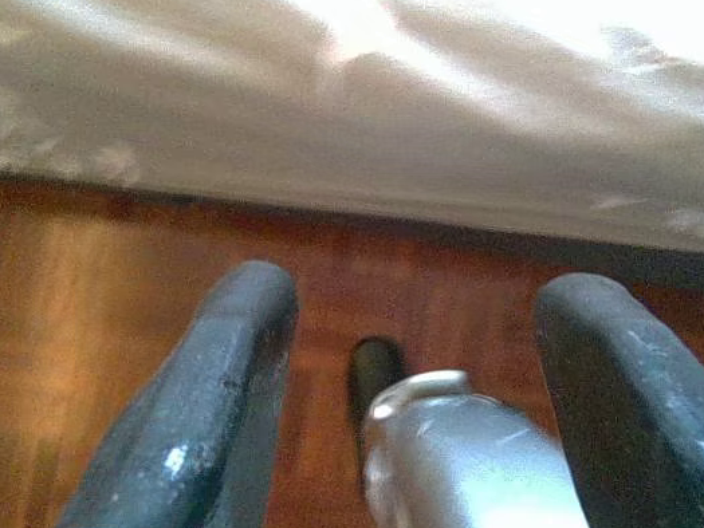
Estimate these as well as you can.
range to the spot at pixel x=15, y=445: 67 centimeters
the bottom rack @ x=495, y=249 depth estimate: Bottom rack not found
